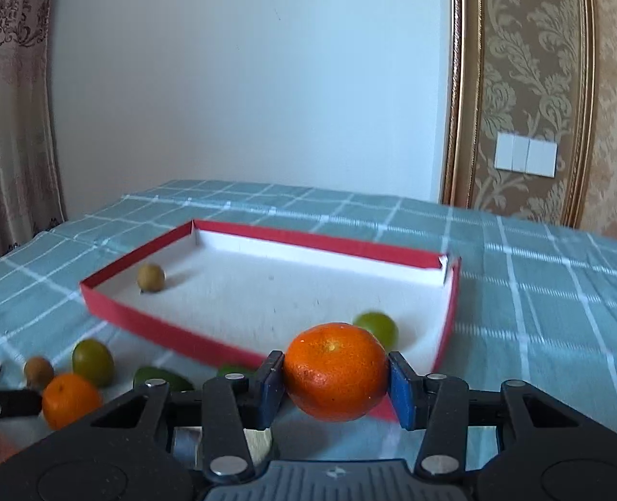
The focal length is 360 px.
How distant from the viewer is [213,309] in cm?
32.0

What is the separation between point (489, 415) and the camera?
0.254 feet

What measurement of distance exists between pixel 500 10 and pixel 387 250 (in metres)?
0.74

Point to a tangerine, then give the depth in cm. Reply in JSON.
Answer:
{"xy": [336, 370], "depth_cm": 11.5}

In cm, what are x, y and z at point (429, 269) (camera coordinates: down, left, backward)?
(1.9, -12.1, -34.8)

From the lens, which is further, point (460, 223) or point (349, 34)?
point (349, 34)

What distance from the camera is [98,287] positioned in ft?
1.04

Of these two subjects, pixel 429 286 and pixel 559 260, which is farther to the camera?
pixel 559 260

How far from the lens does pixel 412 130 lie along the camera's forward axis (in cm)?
86.6

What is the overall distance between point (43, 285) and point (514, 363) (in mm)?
522

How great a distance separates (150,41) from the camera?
2.803 ft

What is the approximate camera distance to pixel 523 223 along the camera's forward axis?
554 millimetres

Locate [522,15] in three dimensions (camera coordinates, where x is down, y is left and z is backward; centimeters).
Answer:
(-58.8, -49.9, -62.1)

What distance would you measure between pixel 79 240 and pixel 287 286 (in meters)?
0.38

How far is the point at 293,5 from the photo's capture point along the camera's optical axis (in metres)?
0.78

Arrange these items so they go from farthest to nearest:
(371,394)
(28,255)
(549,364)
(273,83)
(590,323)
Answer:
(273,83)
(28,255)
(590,323)
(549,364)
(371,394)

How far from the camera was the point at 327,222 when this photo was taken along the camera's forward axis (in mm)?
538

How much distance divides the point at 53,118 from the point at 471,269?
4.342 ft
